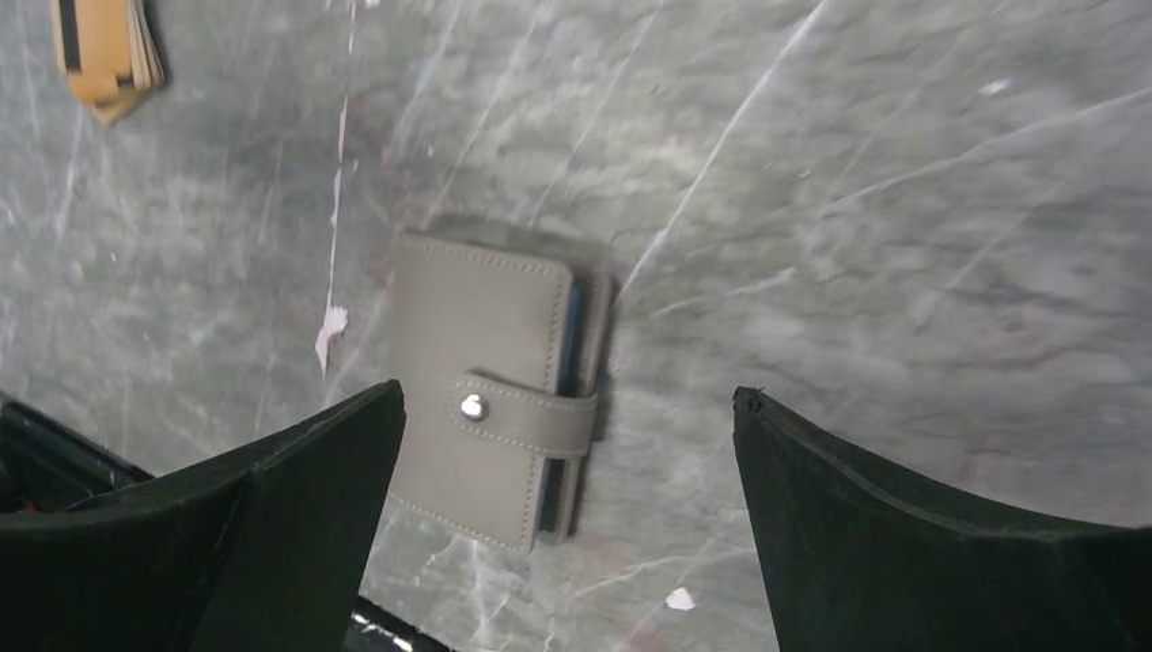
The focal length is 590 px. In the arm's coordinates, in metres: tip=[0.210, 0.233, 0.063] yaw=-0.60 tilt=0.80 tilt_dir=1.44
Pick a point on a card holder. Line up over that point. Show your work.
Card holder: at (489, 333)
Going straight down, the gripper lands at: (639, 354)
Offset right in the image: about -0.047 m
Offset up in the image: about 0.007 m
Image right, in the arm's axes = (cos(yaw), sin(yaw)) = (cos(-0.60), sin(-0.60)) = (0.825, -0.565)
Image up, in the arm's axes = (-sin(yaw), cos(yaw)) = (0.565, 0.825)
Move = offset right * image right + offset up * image up = -0.047 * (0.825, -0.565) + 0.007 * (0.565, 0.825) = (-0.035, 0.032) m
Goal = tip + move = (0.210, 0.233) + (-0.035, 0.032) = (0.175, 0.265) m
Distance to move = sqrt((-0.035)^2 + 0.032^2) = 0.047 m
Lined up to begin with (within 0.02 m)? 0.047 >= 0.02, so no
